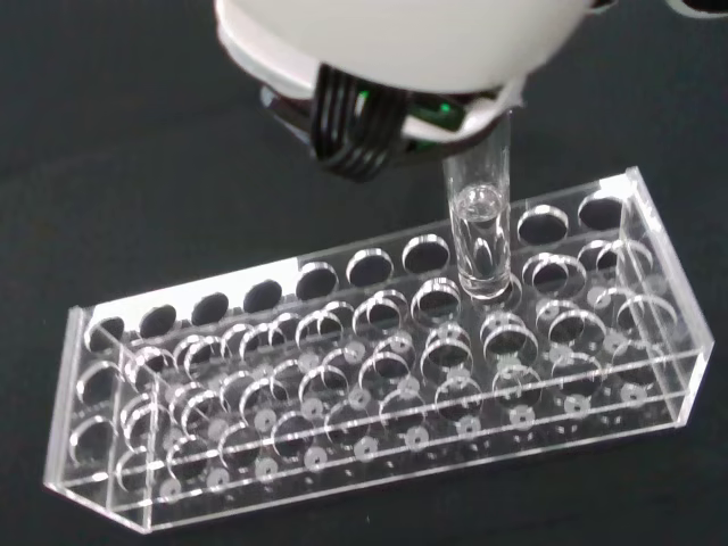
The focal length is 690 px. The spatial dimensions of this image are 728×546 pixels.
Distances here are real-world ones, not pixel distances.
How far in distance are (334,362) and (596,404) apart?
12.2cm

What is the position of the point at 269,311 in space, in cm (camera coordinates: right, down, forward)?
(-4.9, 1.8, 34.5)

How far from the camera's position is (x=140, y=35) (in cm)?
54.4

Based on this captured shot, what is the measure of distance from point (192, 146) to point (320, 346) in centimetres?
19.1

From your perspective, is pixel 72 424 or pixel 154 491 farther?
pixel 154 491

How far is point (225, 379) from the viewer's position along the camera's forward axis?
34.9 cm

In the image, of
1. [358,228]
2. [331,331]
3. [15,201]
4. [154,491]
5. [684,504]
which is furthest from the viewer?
[15,201]

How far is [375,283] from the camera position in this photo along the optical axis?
356 mm

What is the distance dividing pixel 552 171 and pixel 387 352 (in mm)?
139

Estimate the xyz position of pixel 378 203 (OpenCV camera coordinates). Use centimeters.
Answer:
(0.6, -4.1, 39.9)

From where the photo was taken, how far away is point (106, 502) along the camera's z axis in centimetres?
29.4

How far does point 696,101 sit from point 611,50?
63 mm

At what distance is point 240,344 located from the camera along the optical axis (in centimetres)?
35.3

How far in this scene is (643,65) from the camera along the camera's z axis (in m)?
0.406

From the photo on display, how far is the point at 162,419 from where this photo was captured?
0.345m

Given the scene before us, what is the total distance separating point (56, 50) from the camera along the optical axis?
0.561m

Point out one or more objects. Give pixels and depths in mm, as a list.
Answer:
- rack (377, 365): 334 mm
